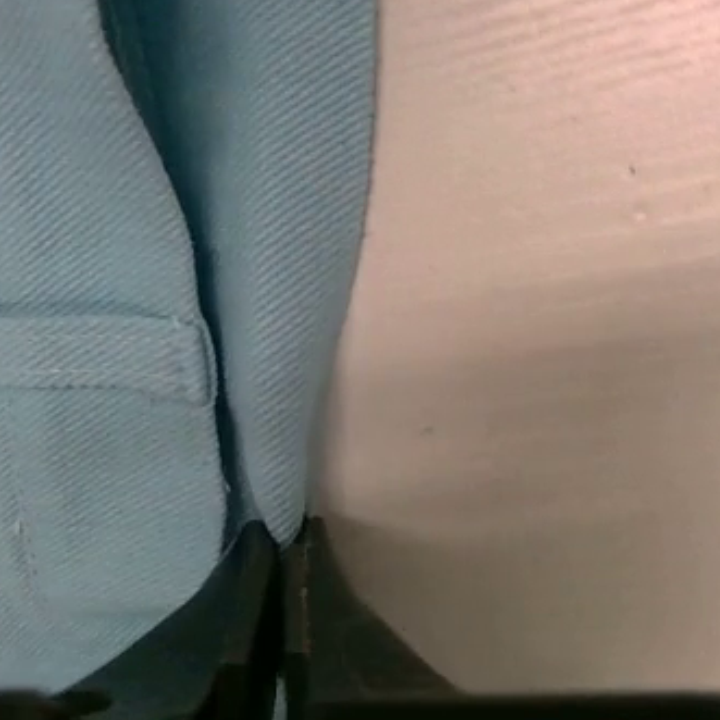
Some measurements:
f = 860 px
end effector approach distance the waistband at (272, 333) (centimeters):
1.6
